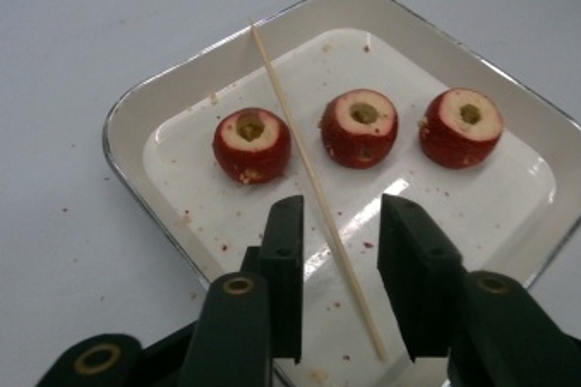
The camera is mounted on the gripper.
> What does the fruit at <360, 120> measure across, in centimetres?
2.8cm
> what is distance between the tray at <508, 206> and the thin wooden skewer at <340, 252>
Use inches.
2.8in
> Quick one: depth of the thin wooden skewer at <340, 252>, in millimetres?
134mm
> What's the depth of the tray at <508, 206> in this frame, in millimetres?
148mm
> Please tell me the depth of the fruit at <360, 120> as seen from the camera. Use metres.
0.150m
